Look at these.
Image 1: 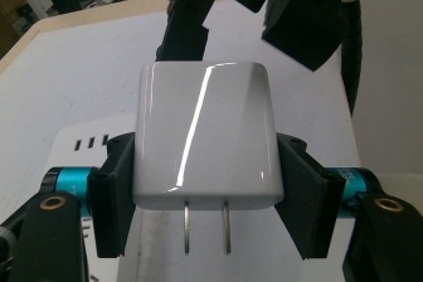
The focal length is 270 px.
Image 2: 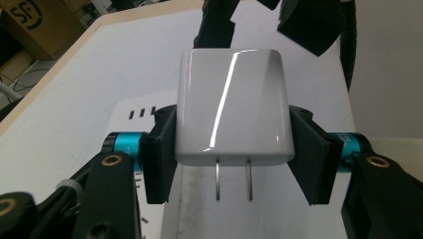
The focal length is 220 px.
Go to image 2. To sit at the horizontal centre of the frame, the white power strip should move right.
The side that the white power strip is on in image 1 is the left.
